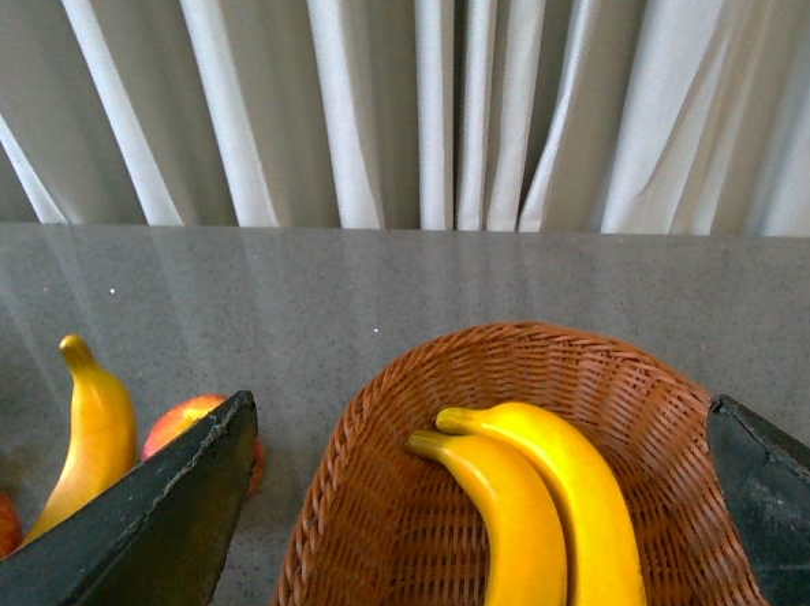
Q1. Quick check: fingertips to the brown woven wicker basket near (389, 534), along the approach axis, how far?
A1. About 12 centimeters

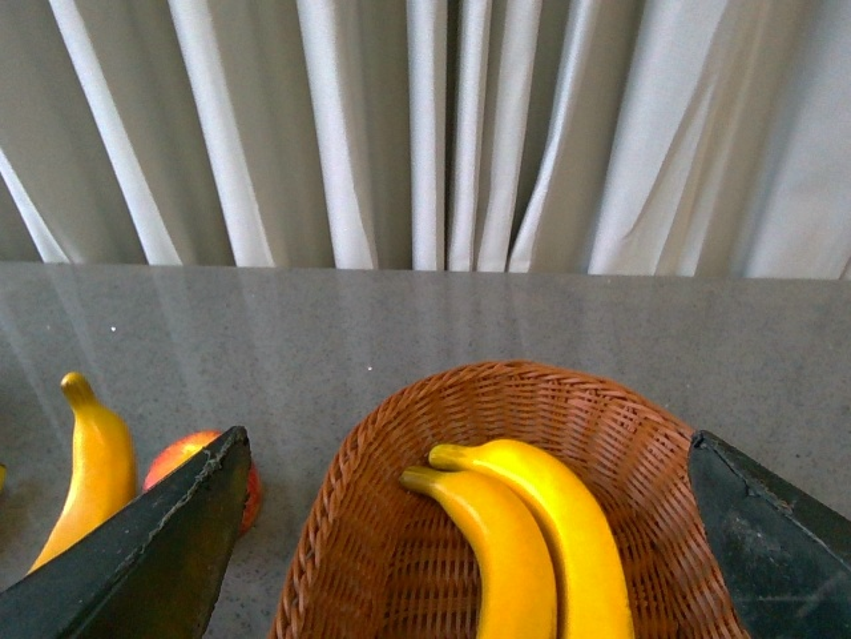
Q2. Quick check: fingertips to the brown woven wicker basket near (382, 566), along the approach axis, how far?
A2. About 12 centimeters

